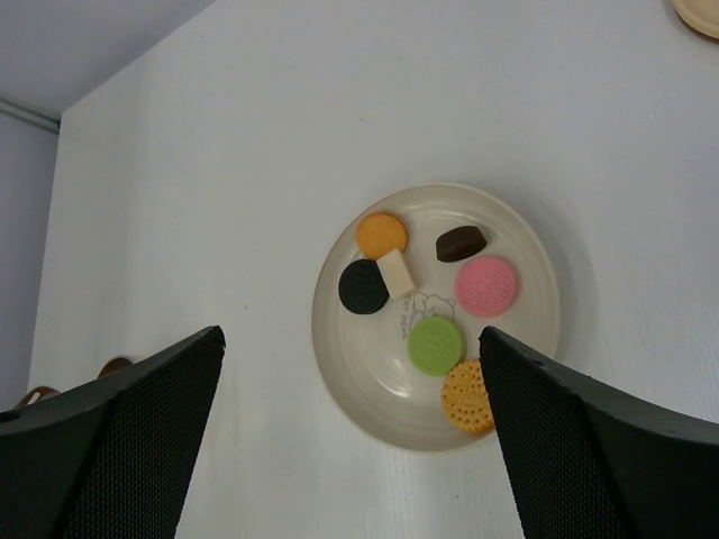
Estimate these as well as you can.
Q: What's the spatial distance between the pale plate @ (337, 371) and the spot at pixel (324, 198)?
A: 16.7 centimetres
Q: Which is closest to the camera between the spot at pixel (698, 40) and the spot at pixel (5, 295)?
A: The spot at pixel (698, 40)
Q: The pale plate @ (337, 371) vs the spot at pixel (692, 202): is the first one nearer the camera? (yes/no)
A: No
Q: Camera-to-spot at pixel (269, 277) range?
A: 44.9 centimetres
